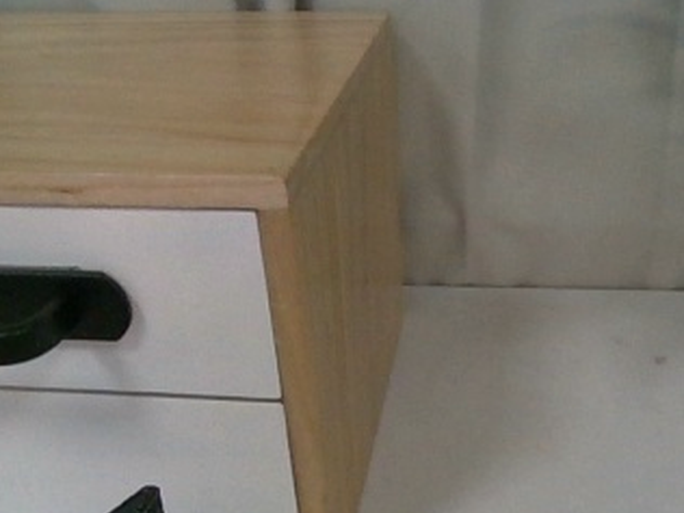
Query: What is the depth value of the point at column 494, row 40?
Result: 54.4 centimeters
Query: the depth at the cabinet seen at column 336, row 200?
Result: 37.3 centimeters
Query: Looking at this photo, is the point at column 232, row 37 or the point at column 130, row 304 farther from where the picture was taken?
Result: The point at column 232, row 37
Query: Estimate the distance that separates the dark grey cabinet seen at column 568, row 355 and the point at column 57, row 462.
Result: This photo doesn't show any dark grey cabinet.
